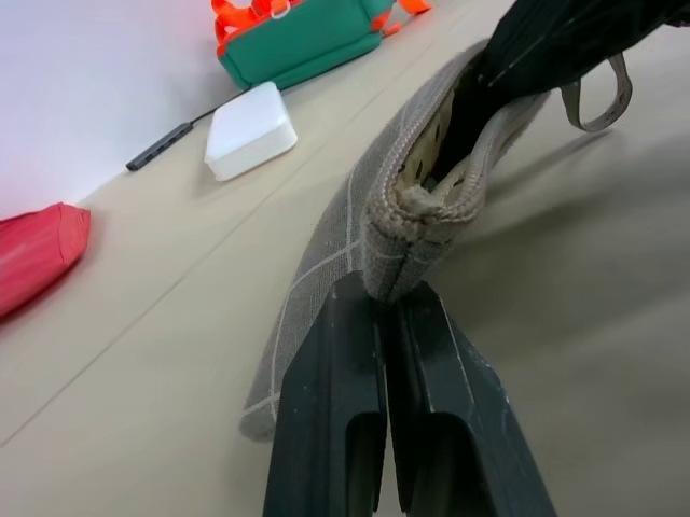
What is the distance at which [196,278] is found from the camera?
0.291m

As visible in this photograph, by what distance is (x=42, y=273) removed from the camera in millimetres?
368

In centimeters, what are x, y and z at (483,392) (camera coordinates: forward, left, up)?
(6.1, -2.0, -1.9)

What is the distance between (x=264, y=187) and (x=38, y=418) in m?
0.222

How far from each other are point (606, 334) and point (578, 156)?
0.116 meters

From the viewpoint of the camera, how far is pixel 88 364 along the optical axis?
0.261 m

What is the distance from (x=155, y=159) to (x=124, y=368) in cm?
43.6

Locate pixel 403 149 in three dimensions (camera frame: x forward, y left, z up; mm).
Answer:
(75, -11, 20)

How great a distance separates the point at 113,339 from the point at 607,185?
292mm

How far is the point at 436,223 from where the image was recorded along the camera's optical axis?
6.4cm

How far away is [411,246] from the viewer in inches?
2.62

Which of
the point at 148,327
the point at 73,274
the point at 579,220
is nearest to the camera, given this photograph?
the point at 579,220

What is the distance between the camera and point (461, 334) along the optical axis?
0.224 ft

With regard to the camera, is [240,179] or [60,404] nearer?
[60,404]

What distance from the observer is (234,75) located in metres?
0.594

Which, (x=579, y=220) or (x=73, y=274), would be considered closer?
(x=579, y=220)

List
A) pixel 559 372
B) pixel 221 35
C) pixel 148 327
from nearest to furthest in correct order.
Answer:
pixel 559 372
pixel 148 327
pixel 221 35

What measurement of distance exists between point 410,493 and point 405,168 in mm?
53

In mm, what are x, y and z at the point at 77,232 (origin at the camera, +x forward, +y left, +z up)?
(435, 274, 30)

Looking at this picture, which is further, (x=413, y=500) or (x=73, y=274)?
(x=73, y=274)

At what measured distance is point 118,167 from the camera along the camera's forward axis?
2.077 feet

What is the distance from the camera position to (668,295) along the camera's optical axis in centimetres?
13.8
